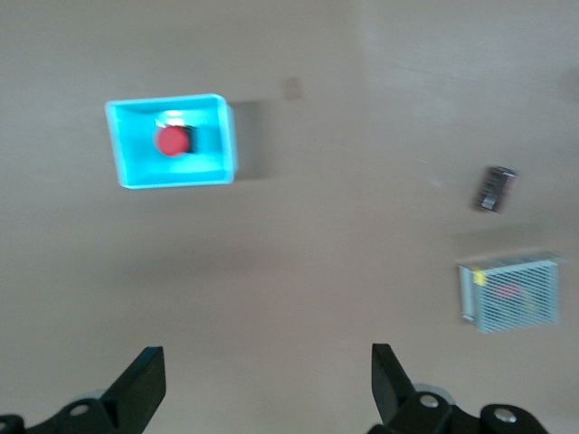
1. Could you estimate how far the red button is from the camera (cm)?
42.9 cm
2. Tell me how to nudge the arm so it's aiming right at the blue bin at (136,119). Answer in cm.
20.6 cm to the left; 17.3 cm up
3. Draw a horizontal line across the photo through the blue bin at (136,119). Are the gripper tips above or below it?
below
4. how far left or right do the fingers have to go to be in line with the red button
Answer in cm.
13.5 cm to the left
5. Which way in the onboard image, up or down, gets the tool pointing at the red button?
up
